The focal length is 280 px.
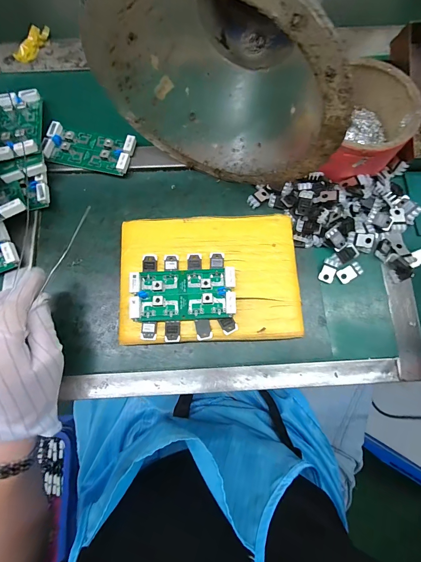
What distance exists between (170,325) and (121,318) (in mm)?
55

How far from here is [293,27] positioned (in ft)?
0.505

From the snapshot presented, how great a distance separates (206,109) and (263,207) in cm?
12.7

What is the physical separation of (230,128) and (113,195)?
0.523ft

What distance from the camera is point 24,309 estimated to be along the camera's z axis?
246 mm

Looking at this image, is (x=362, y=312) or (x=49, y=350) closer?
(x=49, y=350)

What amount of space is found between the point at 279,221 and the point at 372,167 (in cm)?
12.2

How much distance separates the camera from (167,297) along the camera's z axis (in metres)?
0.292

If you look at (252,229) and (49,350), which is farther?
(252,229)

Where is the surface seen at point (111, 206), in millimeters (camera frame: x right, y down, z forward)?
(-121, -91, 340)

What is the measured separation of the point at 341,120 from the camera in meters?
0.203

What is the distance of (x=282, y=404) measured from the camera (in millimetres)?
455

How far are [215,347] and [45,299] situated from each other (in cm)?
17.7

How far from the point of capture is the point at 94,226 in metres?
0.337

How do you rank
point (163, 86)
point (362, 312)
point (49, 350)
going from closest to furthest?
point (49, 350)
point (163, 86)
point (362, 312)

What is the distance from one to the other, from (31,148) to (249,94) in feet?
0.815

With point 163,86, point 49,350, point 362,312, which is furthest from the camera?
point 362,312

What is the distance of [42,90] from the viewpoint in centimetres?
35.7

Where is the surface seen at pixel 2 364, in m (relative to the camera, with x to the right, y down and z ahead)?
(-0.166, 0.067, 0.221)

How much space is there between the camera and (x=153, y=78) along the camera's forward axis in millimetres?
270

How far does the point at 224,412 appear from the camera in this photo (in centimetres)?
42.0

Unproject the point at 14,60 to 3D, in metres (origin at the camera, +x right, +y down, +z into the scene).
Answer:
(-0.268, -0.301, 0.379)
